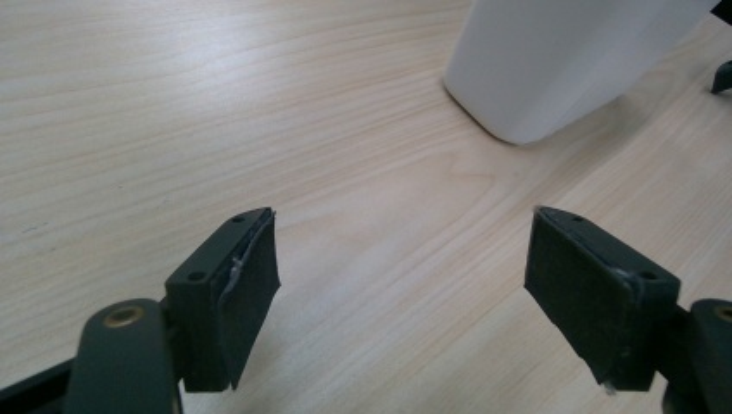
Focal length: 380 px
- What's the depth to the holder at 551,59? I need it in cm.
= 16
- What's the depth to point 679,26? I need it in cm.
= 19
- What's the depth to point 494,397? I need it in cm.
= 13
